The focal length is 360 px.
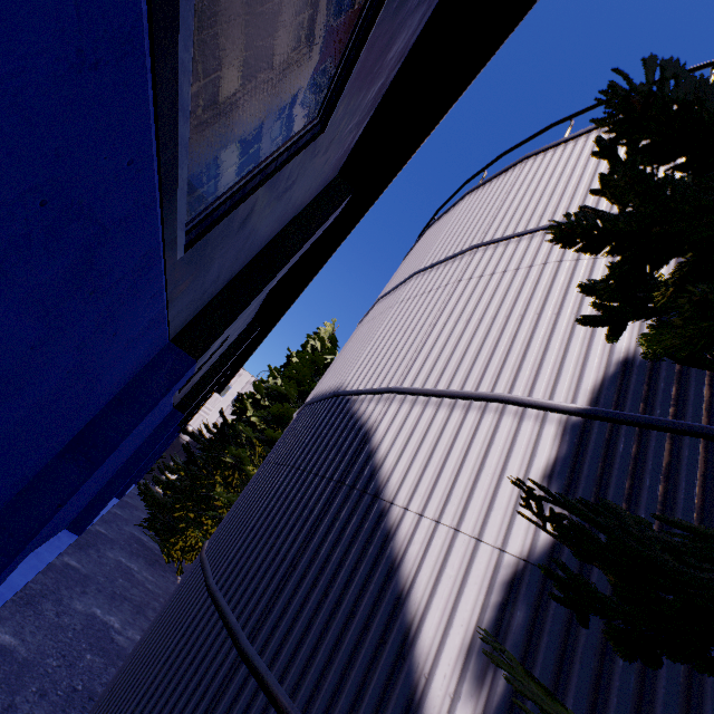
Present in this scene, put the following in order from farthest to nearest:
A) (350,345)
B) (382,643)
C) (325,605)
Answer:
(350,345), (325,605), (382,643)

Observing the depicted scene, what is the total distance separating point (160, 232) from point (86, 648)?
904 cm

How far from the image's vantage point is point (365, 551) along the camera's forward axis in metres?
3.33

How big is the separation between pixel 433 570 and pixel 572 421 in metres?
1.74

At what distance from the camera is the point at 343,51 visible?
359cm

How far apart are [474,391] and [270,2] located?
3.54m

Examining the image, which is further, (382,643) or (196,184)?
(196,184)

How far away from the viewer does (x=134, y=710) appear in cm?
391

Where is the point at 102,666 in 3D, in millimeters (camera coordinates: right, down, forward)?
(-4976, 6043, 6969)

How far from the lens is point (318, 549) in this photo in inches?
144

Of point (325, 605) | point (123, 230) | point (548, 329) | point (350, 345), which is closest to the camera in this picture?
point (123, 230)

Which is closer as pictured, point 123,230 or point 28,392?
point 123,230

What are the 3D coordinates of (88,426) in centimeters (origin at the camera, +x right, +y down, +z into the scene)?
(-363, 94, 483)

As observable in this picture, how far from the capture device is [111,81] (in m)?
1.43

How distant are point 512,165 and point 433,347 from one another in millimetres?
5351

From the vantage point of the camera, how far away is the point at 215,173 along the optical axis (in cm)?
311

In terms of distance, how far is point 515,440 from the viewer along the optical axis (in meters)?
3.25

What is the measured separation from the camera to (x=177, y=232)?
2.96m

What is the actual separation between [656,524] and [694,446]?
67 cm

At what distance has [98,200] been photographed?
1.87 metres

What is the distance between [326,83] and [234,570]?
225 inches

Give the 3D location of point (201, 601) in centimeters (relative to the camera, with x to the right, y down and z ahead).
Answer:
(-195, 307, 447)
